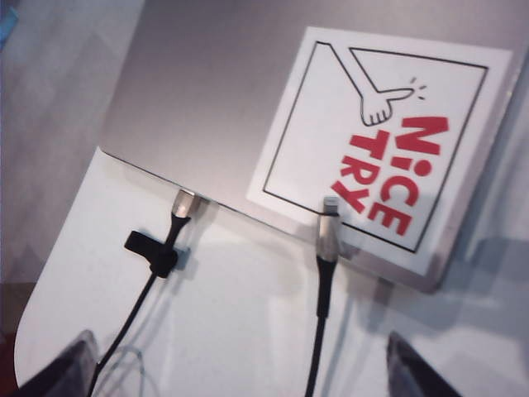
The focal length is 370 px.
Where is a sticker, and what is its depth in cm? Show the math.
Location: (377, 128)
Opposite edges: (283, 96), (470, 163)
Apparent size = √((470 − 283)² + (163 − 96)²) = 199 px
True size ≈ 9.1 cm
Depth = focal length × true size / apparent size = 370 × 9.1 / 199 = 16.9 cm
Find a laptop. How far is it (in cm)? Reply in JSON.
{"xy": [273, 107], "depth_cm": 19.0}
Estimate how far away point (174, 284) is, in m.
0.23
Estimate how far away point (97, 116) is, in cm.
144.6
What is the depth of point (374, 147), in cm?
16.1
